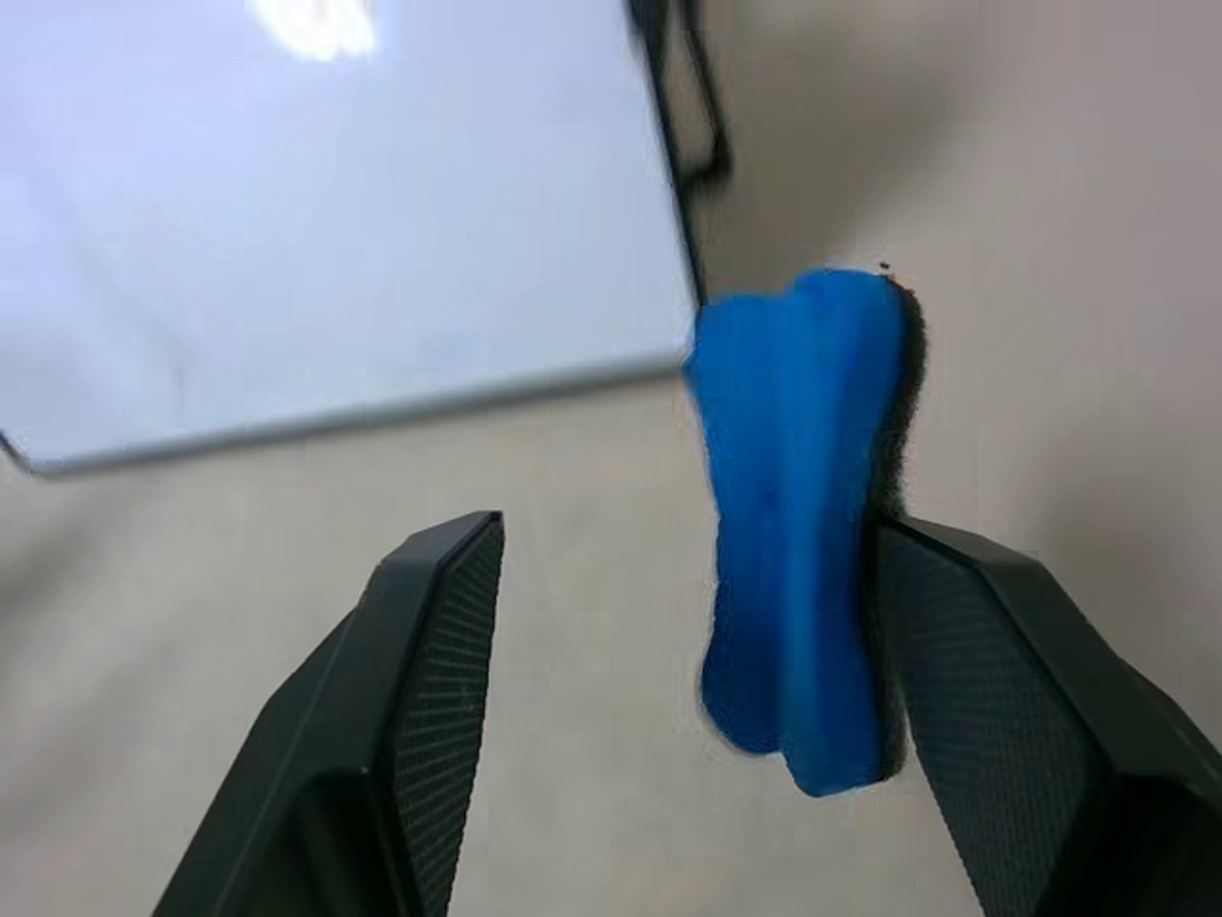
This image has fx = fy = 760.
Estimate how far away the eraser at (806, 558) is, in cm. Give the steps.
Actual span ≈ 6.8 cm
Opposite edges: (806, 274), (806, 793)
Span in the image = 793 - 274 = 519 px
Depth = focal length * actual span / span in the image = 760 * 6.8 / 519 = 10.0 cm
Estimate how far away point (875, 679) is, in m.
0.096
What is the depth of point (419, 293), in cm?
23.5
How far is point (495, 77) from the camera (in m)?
0.196
